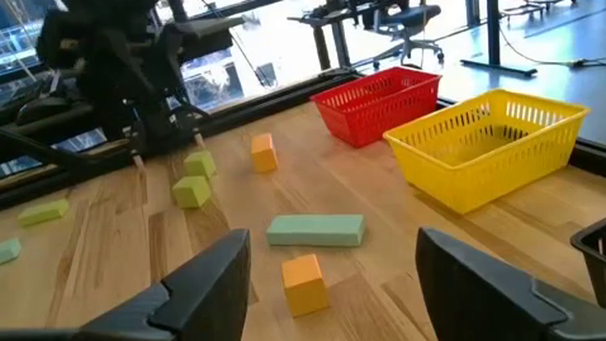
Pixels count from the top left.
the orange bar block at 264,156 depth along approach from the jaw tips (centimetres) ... 41.4
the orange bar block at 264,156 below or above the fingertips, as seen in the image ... above
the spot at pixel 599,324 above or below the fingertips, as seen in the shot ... below
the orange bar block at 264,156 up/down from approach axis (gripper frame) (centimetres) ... down by 11.0
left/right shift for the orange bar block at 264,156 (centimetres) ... left by 5.8
